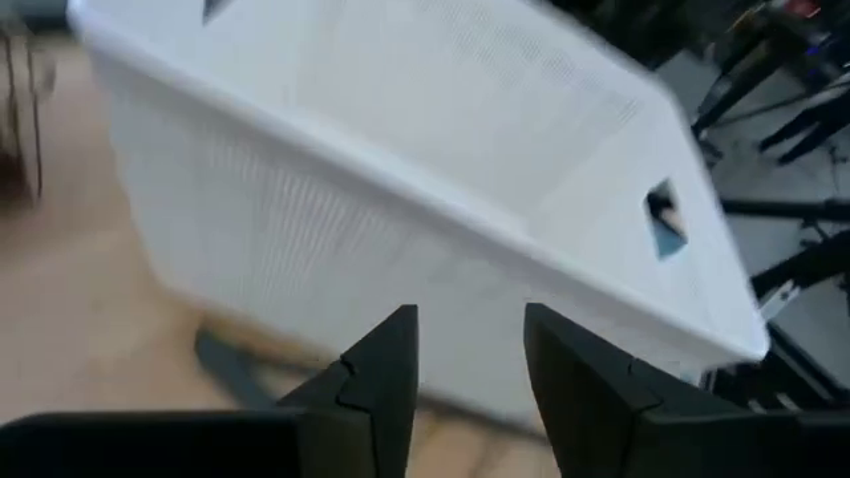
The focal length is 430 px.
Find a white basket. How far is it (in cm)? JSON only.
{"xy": [391, 153], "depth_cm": 49.8}
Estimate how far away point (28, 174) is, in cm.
32.1
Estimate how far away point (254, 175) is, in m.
0.19
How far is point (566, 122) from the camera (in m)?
0.45
